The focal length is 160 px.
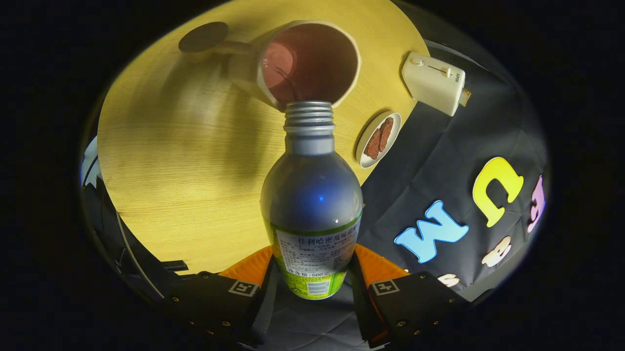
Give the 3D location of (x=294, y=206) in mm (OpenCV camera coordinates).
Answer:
(-11, 14, 77)

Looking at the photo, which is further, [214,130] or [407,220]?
[407,220]

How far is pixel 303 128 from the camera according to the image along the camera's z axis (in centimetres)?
7.8

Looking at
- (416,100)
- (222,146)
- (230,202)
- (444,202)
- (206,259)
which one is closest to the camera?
(222,146)

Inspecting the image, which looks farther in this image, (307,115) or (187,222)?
(187,222)

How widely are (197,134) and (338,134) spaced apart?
0.279 metres

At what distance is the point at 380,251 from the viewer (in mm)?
731

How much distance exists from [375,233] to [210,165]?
2.592 ft

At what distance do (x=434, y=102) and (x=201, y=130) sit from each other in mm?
576

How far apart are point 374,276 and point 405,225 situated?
0.716 meters

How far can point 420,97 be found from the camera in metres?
0.360

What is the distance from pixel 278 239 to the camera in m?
0.090

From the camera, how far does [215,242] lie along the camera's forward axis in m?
0.324

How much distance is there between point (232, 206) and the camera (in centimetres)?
28.9

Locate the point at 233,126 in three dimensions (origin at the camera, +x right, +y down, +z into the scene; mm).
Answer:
(-113, -88, 188)

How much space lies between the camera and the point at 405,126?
0.612m

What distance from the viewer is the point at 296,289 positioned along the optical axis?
11.9 cm
